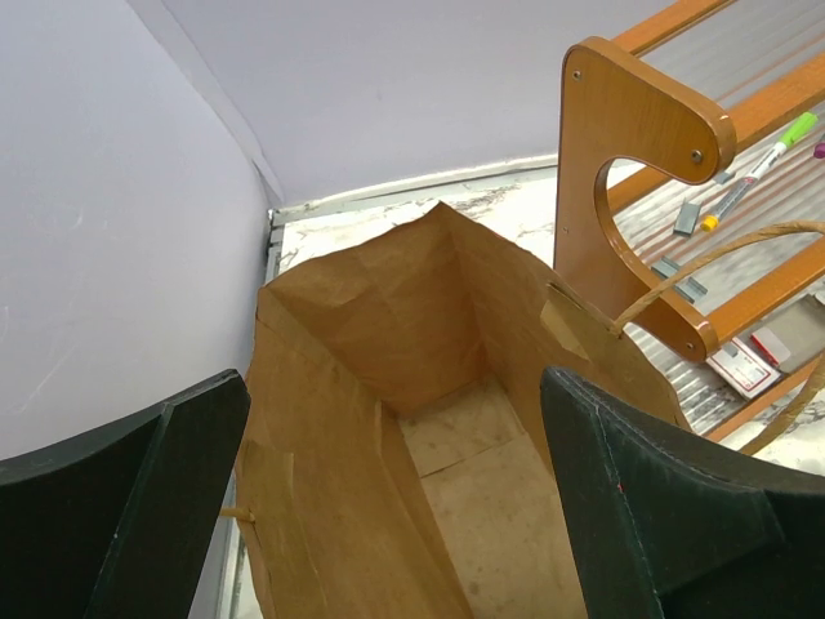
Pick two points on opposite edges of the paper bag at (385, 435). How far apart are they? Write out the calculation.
True size ≈ 18.8 cm
Edge pixels: (250, 557), (557, 281)
Size in the image = √((557 - 250)² + (557 - 281)²) = 413 px
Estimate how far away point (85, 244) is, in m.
0.370
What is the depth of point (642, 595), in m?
0.085
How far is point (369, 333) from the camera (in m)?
0.359
